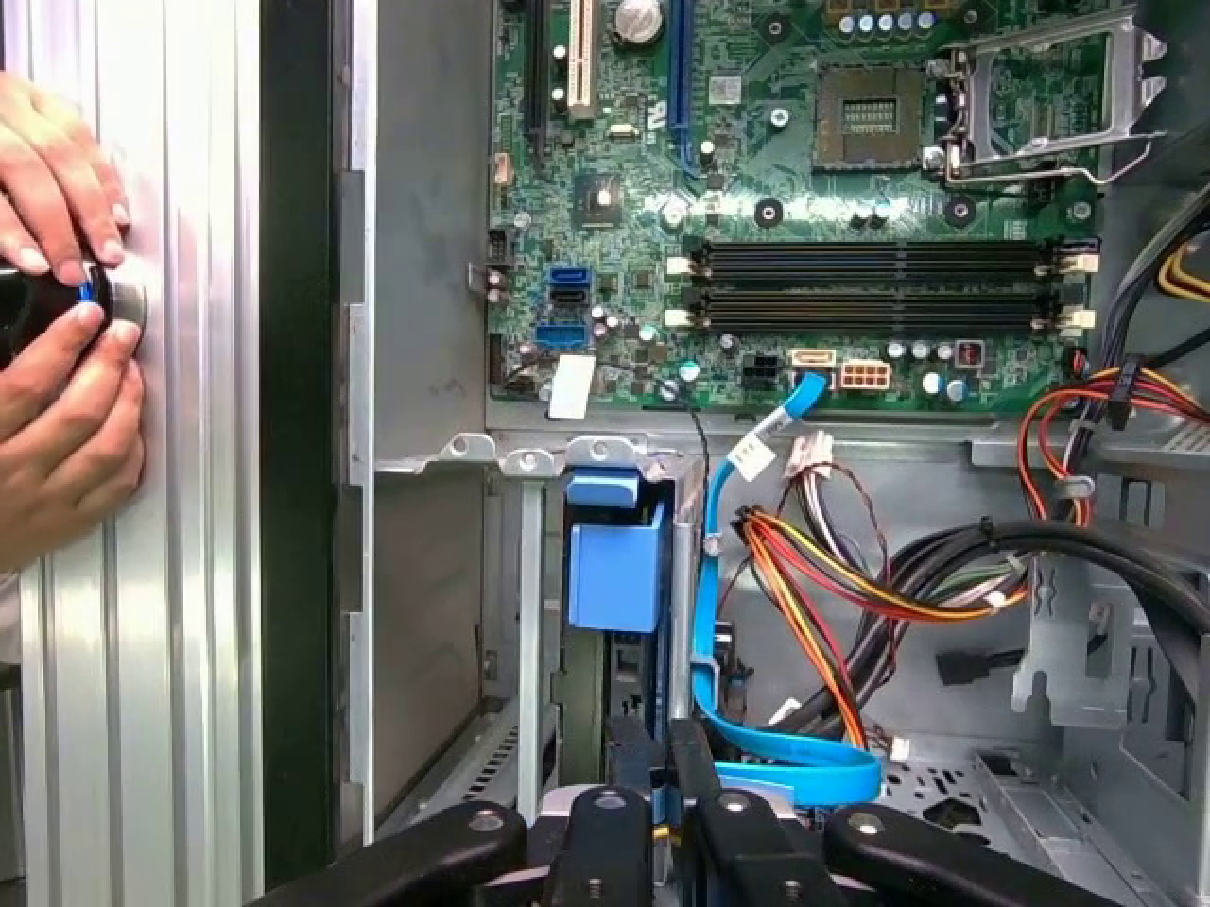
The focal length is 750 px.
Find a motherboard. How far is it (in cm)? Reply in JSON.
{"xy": [753, 193], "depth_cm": 31.5}
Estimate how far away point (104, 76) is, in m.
0.384
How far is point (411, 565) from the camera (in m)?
0.271
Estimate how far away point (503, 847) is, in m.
0.100
